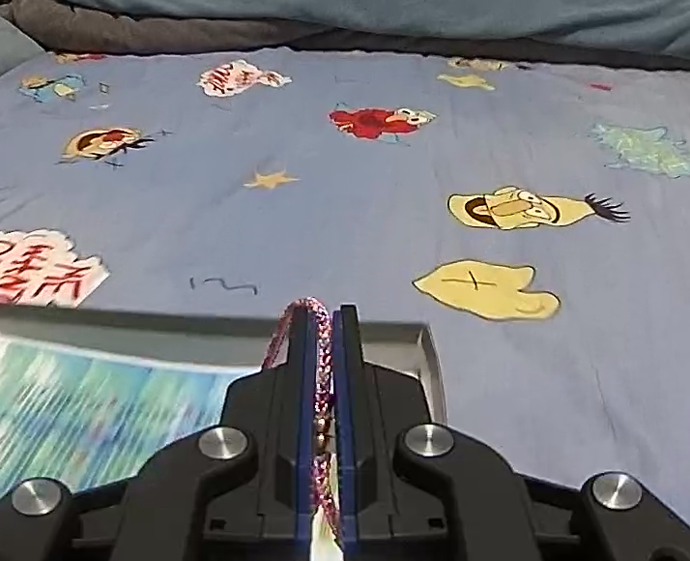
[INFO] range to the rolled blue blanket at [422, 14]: 102.6 centimeters
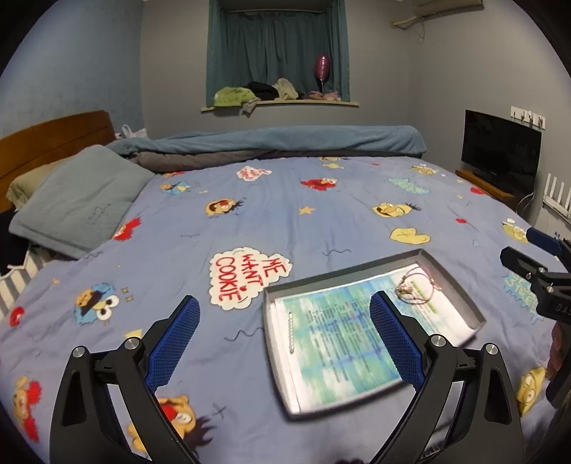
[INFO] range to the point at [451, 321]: 24.8 centimeters
